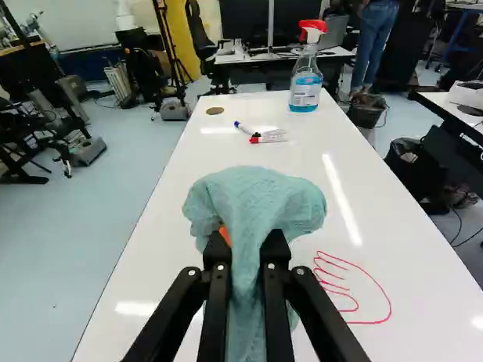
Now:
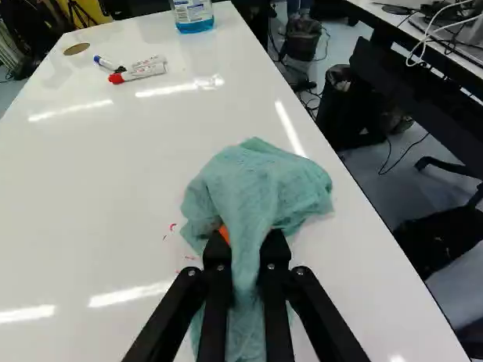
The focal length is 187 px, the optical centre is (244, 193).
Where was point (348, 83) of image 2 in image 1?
[414, 155]
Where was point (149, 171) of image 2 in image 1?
hidden
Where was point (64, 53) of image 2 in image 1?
[206, 112]
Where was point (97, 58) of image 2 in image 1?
[237, 122]
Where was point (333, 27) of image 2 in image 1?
[394, 100]
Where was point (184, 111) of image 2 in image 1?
[307, 172]
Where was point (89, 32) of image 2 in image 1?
[222, 99]
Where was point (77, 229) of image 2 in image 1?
hidden
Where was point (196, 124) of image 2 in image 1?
[318, 183]
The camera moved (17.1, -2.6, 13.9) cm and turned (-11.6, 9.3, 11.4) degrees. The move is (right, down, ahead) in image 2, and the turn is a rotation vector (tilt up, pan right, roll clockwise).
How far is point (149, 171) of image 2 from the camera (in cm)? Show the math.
Match in image 1: hidden, so can't triangulate
Estimated depth ≈ 26.6 cm
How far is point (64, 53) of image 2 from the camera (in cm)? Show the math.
Match in image 1: (206, 112)
Lens distortion: too large to triangulate
Estimated depth ≈ 52.9 cm
